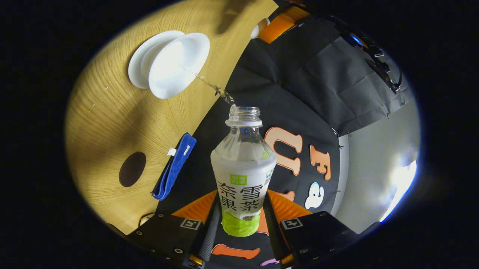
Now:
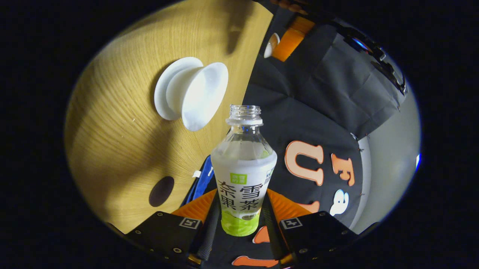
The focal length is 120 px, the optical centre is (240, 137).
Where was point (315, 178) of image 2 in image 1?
[292, 166]
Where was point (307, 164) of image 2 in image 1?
[284, 151]
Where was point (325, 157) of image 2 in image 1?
[304, 147]
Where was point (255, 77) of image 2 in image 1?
[243, 60]
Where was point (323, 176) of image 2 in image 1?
[299, 166]
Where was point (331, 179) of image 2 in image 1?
[308, 170]
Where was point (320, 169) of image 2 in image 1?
[297, 159]
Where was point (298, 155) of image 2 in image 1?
[276, 141]
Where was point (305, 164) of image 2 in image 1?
[283, 151]
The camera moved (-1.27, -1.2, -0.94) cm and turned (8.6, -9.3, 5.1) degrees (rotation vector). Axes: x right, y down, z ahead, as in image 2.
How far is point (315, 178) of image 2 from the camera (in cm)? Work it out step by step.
In image 1: (292, 166)
Lens distortion: too large to triangulate
Depth ≈ 55.3 cm
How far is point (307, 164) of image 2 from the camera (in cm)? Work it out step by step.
In image 1: (284, 151)
Lens distortion: too large to triangulate
Depth ≈ 60.0 cm
